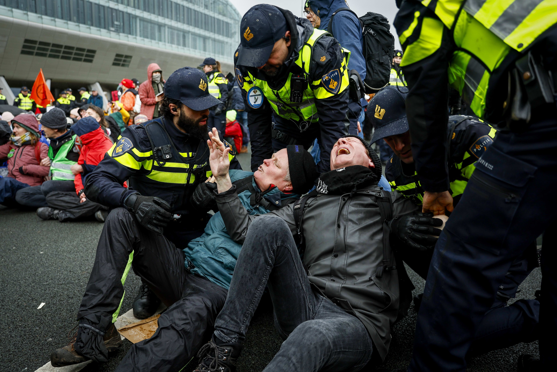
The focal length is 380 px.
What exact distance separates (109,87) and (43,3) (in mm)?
9035

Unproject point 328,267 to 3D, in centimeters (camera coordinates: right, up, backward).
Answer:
(26, -42, -200)

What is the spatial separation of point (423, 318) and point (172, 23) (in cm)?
4433

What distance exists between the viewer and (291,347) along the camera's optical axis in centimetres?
147

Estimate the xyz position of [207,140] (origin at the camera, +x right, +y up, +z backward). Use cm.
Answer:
(-50, 32, -270)

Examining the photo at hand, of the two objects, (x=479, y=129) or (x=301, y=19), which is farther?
(x=301, y=19)

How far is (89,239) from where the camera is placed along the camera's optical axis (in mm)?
4273

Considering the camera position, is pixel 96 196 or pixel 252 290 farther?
pixel 96 196

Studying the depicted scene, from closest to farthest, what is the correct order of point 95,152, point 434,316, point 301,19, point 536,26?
point 536,26
point 434,316
point 301,19
point 95,152

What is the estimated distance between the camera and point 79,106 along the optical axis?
53.3ft

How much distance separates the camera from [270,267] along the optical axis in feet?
5.67

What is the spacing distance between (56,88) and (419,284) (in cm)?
3590

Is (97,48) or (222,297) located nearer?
(222,297)

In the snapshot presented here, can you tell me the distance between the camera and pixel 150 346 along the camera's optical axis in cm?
182

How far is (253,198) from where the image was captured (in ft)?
8.48

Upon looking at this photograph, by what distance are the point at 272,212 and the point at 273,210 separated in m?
0.14

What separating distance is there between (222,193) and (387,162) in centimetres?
113

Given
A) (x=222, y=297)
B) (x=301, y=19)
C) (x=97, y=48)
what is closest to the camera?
(x=222, y=297)

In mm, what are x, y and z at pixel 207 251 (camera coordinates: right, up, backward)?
(-435, -400, -2352)

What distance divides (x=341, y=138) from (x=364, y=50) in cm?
177

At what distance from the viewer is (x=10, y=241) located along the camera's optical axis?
13.9 feet

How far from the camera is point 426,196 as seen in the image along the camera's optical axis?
5.86 ft

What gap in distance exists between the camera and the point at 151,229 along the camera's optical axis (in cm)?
217
